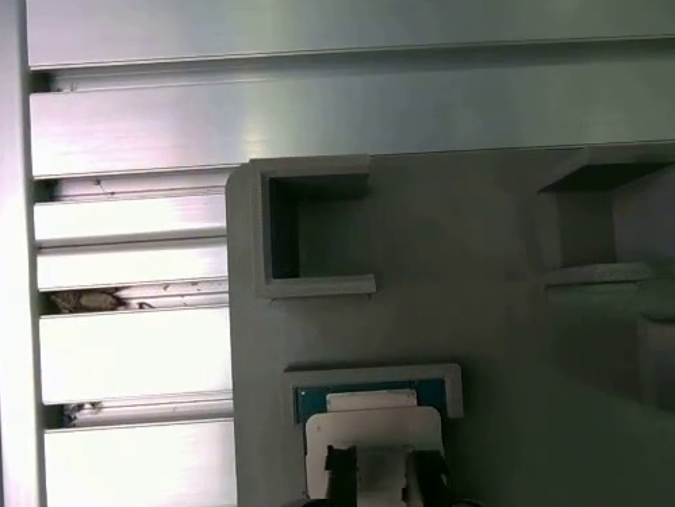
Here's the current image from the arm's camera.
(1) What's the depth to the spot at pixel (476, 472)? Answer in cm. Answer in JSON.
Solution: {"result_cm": 17.9}
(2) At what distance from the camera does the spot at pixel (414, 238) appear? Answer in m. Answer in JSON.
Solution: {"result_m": 0.185}
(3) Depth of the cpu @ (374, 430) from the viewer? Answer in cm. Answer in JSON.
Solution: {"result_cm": 16.5}
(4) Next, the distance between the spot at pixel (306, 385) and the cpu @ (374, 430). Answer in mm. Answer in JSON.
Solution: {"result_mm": 25}
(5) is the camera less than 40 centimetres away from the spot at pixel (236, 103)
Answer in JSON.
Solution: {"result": true}
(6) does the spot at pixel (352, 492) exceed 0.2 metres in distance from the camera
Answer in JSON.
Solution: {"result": false}
